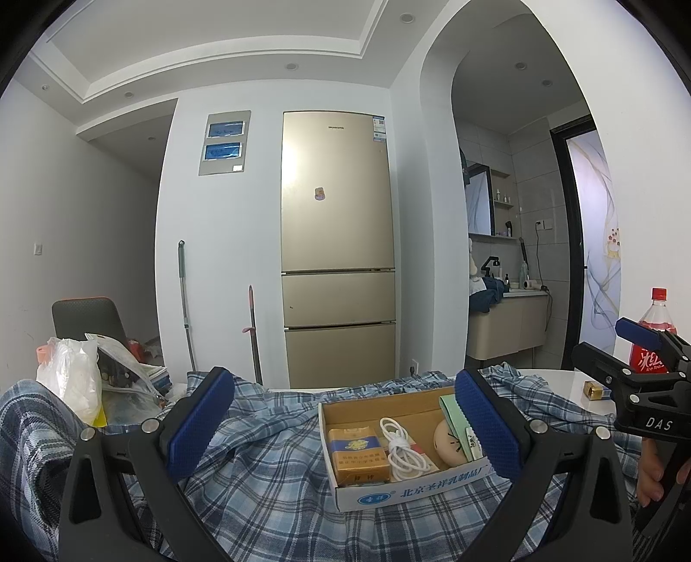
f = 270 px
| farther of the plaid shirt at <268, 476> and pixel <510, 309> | Pixel <510, 309>. |
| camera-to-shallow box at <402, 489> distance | 19.5 cm. |
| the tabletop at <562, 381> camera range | 41.1 cm. |
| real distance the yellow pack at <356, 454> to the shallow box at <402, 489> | 5.9 cm. |
